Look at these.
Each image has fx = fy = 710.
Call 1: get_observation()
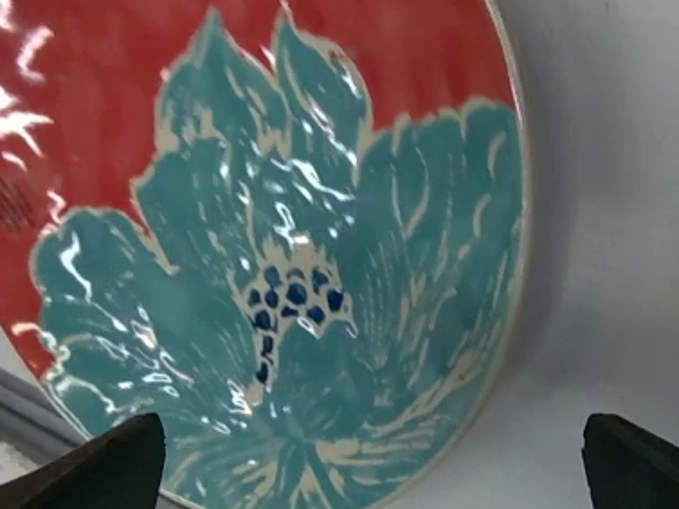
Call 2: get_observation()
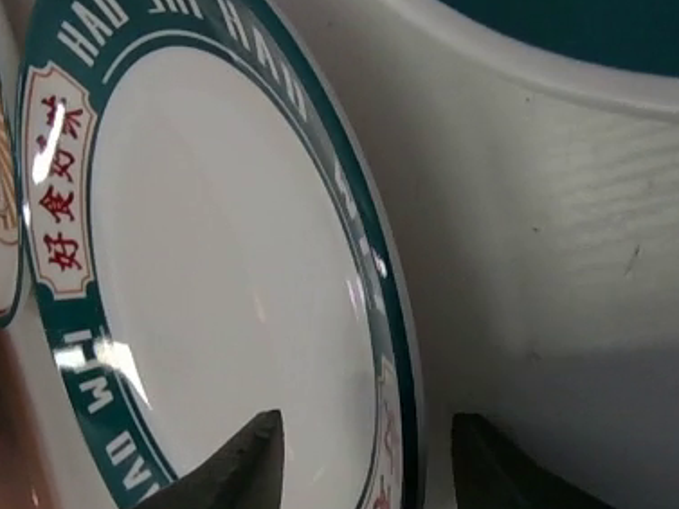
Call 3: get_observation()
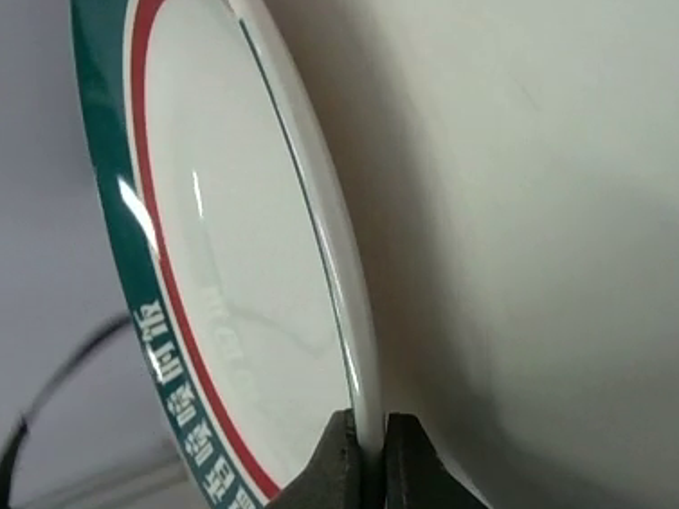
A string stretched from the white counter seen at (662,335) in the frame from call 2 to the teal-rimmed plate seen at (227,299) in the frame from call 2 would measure 0.13m.
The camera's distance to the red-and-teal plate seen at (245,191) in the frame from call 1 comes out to 0.21m.
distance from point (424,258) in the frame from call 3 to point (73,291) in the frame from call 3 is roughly 0.52m
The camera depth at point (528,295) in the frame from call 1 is 0.17m.
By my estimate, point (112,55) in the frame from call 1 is 0.22m from the camera.
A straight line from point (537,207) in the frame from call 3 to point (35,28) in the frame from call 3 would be 0.46m long.
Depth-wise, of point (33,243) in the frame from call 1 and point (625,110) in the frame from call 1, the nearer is point (625,110) in the frame from call 1.
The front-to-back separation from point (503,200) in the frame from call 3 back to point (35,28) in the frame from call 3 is 0.38m.
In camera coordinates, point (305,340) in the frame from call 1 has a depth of 0.21m.
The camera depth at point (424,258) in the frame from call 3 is 0.13m.
